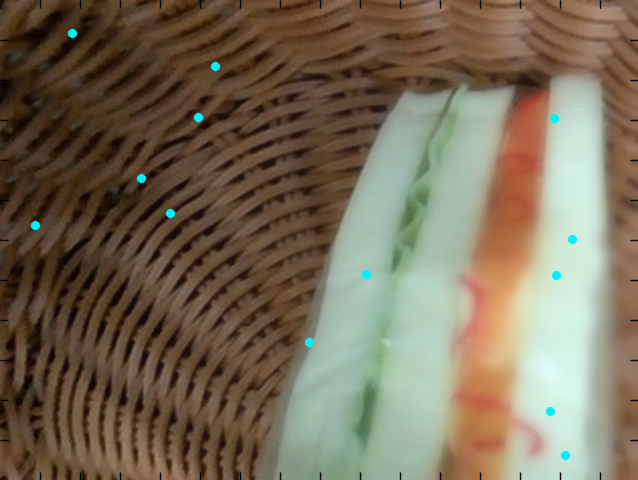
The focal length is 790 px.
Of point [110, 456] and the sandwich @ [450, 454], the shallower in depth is the sandwich @ [450, 454].
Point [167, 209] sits 215 mm from the camera.
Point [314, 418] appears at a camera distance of 123 mm.
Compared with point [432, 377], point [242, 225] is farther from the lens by 87 mm.
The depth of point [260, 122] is 207 mm.
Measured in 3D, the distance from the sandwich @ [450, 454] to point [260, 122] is 117 mm.
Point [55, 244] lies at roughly 217 mm from the camera.
